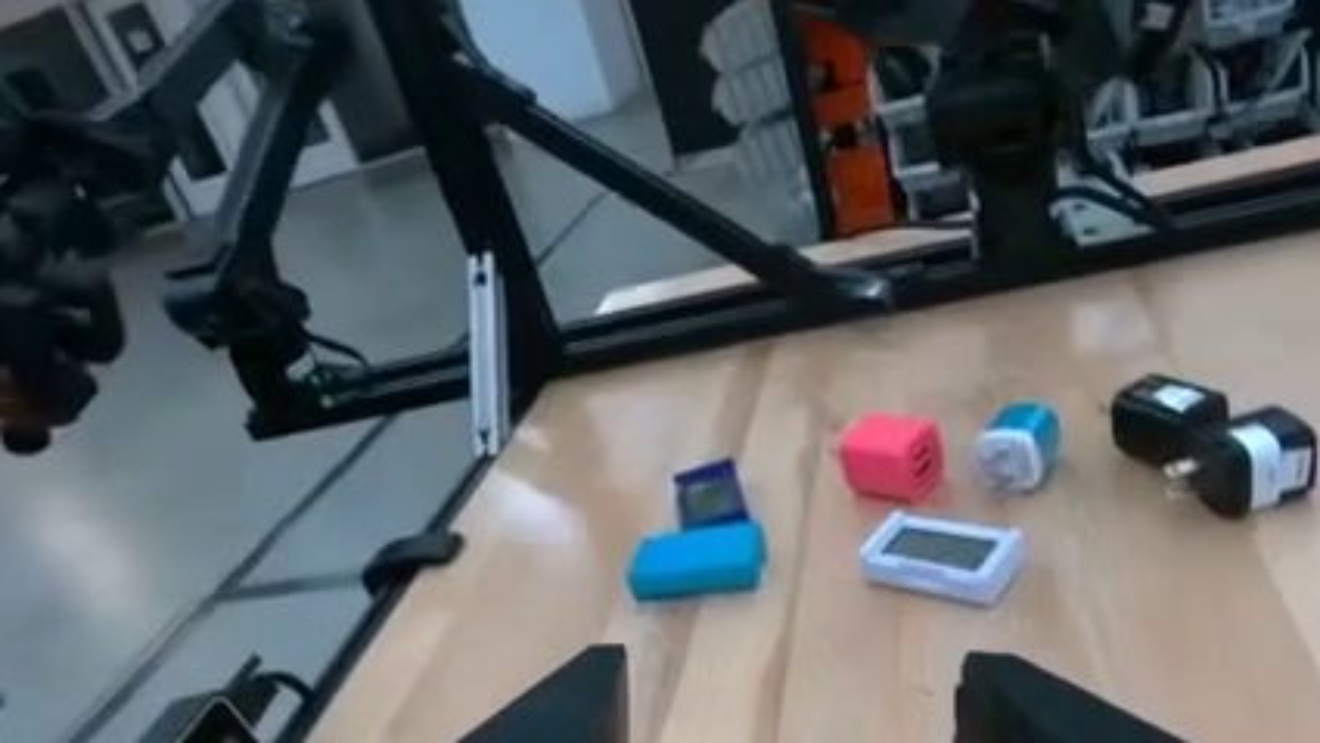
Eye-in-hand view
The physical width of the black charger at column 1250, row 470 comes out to 3.6 cm.
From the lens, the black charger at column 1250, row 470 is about 39.3 cm away.
